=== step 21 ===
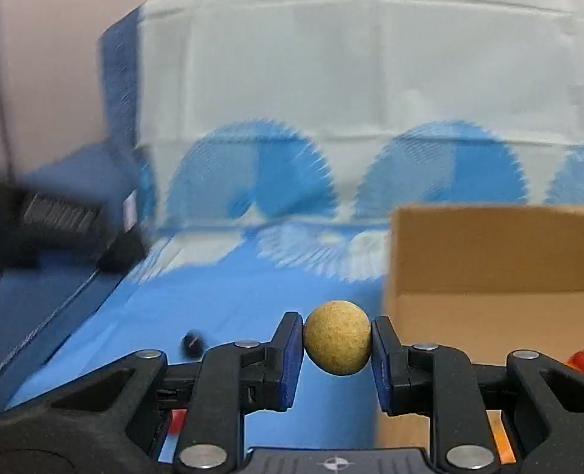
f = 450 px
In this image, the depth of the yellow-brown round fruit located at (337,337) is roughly 0.125 m.
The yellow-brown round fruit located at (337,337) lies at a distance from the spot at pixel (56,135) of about 1.026 m.
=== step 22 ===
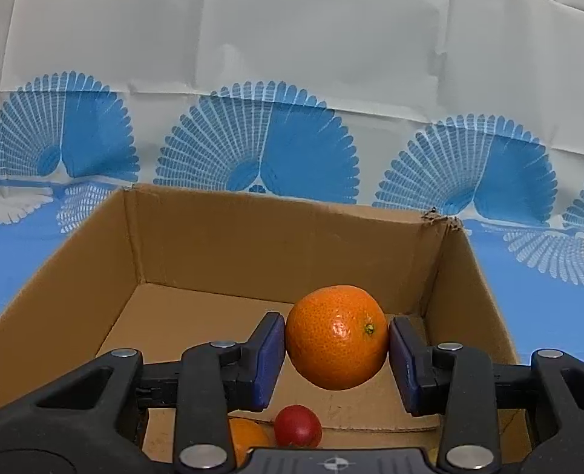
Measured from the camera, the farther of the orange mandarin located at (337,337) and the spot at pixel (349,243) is the spot at pixel (349,243).
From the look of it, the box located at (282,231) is 0.365 m from the camera.
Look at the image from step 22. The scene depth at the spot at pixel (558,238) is 0.561 m.
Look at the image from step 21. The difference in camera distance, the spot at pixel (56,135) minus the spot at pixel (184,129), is 0.264 m.
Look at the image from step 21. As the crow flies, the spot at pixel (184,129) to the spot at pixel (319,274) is 0.311 m.
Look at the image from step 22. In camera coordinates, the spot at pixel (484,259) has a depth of 0.515 m.
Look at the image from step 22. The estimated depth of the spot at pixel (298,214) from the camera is 0.355 m.
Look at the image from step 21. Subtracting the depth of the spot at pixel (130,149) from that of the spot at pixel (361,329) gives -0.582 m.
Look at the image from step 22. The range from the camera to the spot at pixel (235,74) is 0.551 m.
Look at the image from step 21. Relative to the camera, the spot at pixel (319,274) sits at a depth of 0.573 m.
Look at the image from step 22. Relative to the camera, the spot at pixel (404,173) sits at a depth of 0.587 m.
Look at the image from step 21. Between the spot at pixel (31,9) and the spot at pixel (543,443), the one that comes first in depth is the spot at pixel (543,443).
